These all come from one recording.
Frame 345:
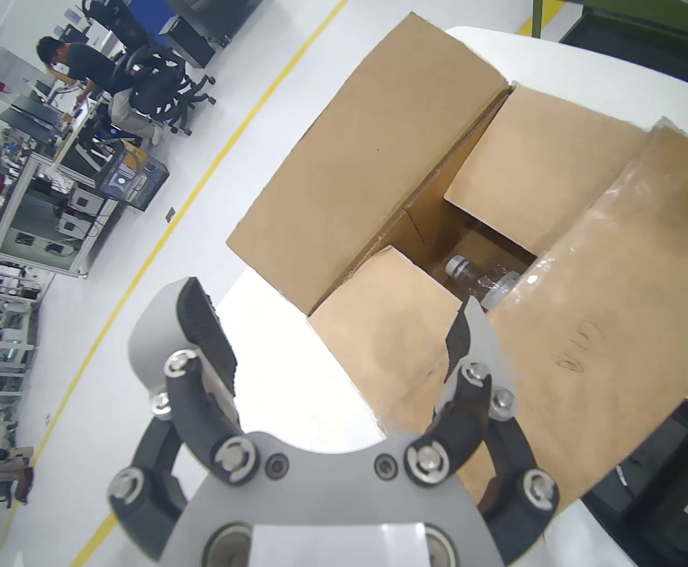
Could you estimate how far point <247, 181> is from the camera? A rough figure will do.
1.8 m
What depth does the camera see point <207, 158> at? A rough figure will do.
2.1 m
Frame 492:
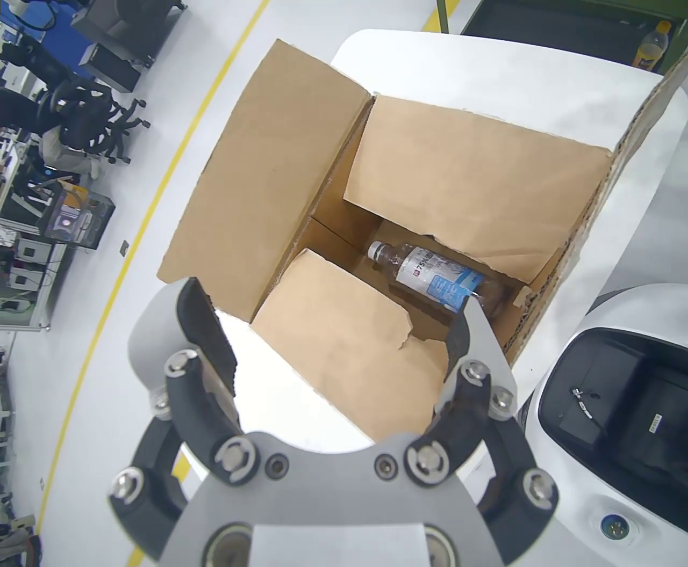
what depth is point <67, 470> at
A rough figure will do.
2.0 m
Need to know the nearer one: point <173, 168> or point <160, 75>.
Point <173, 168>
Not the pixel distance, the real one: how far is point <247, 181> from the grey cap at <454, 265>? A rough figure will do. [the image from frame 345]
1.8 m
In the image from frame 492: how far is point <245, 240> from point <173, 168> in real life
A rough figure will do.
2.2 m
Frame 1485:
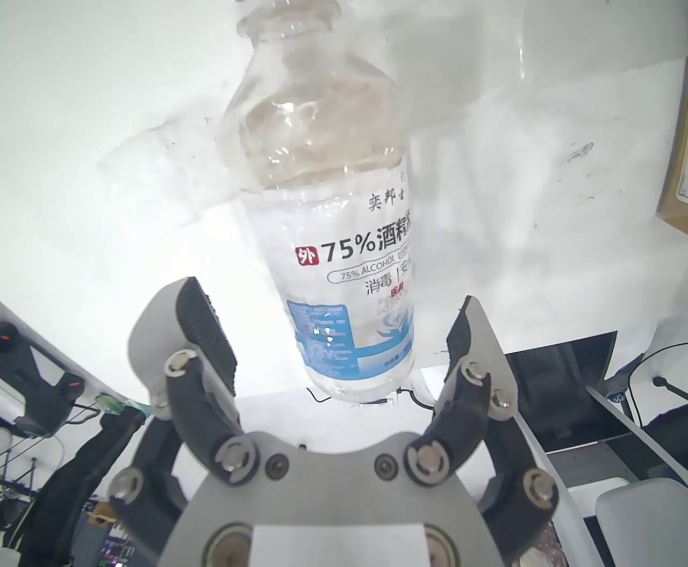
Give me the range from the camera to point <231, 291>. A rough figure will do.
0.2 m
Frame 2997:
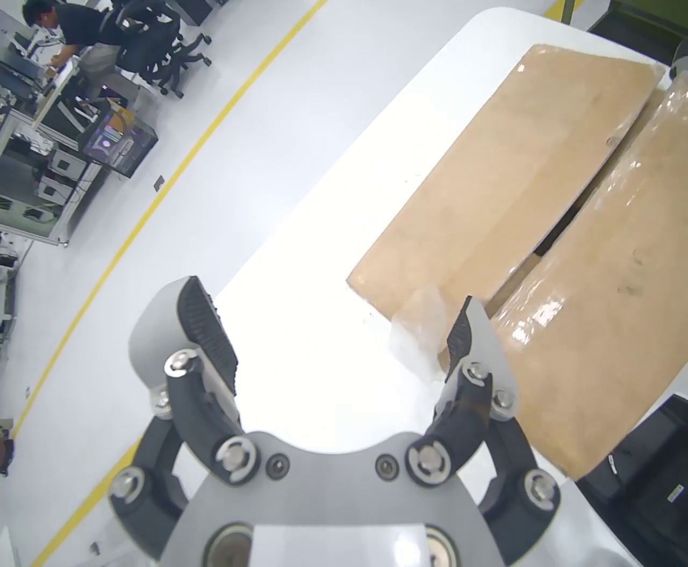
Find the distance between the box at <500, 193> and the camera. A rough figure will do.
0.2 m
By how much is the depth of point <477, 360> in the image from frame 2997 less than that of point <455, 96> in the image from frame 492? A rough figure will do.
0.3 m
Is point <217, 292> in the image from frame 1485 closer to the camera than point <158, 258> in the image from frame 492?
Yes
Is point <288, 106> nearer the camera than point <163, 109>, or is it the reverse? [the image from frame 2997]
Point <288, 106>
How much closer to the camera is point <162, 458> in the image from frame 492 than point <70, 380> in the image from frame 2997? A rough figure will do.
2.0 m
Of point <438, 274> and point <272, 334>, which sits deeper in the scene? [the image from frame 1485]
Point <272, 334>
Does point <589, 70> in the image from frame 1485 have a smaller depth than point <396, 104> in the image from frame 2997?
Yes
